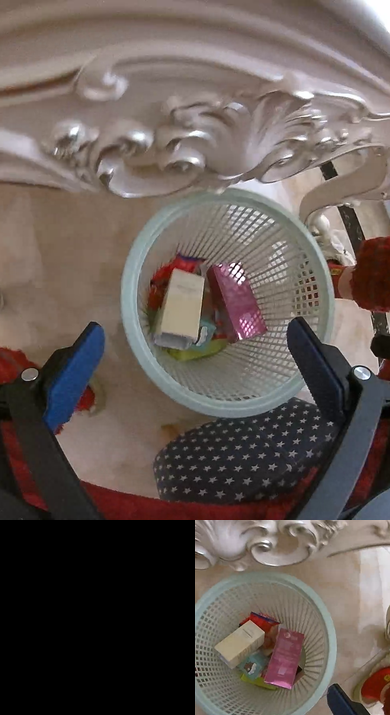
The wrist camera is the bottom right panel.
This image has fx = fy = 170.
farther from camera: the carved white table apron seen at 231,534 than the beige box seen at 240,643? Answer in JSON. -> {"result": false}
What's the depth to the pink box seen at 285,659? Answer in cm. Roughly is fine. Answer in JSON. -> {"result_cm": 32}
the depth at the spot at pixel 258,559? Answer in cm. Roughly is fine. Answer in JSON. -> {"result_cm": 19}
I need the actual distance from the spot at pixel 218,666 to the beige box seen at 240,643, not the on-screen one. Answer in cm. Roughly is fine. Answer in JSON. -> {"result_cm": 7}
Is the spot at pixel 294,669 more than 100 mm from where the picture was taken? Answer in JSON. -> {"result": true}
